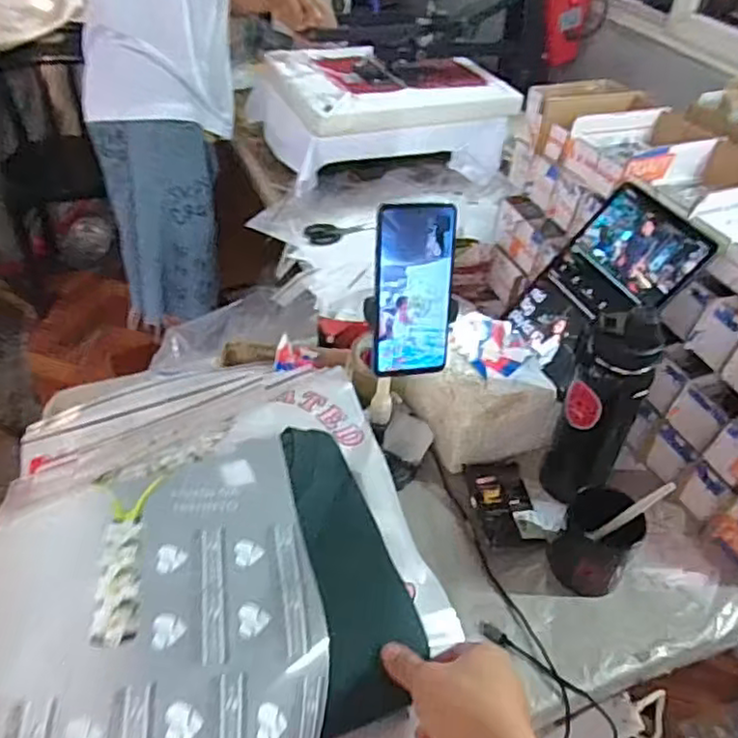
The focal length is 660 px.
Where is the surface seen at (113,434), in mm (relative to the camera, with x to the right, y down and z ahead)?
(-317, 81, 824)

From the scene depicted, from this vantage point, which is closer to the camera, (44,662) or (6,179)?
(44,662)

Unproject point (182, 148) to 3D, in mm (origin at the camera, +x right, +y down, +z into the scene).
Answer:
(-395, -467, 1403)

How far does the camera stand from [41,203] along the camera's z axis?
8.061 feet

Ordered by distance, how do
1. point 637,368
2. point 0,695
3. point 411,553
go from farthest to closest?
point 637,368 → point 411,553 → point 0,695

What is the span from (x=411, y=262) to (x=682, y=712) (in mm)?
1310

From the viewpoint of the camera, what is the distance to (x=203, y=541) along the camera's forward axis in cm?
52.1

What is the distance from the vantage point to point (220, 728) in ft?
1.348

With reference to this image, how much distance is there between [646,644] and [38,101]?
2472 millimetres

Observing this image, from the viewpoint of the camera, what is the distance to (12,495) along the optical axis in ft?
2.535

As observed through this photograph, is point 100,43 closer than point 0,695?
No

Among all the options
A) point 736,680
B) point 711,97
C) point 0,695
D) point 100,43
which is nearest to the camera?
point 0,695

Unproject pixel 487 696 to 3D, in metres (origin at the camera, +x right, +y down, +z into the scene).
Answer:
(0.072, 0.200, 0.404)

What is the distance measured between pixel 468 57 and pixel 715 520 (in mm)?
1336

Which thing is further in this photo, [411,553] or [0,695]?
[411,553]

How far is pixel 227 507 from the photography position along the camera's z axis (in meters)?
0.559

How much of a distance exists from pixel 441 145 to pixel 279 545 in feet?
4.014

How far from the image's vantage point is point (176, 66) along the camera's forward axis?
1348 millimetres

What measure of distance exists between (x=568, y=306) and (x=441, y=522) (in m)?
0.324

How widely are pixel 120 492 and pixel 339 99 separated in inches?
42.46

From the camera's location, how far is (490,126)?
4.985 feet

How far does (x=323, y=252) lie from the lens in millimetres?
1285

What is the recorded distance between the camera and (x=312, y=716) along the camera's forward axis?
450 millimetres
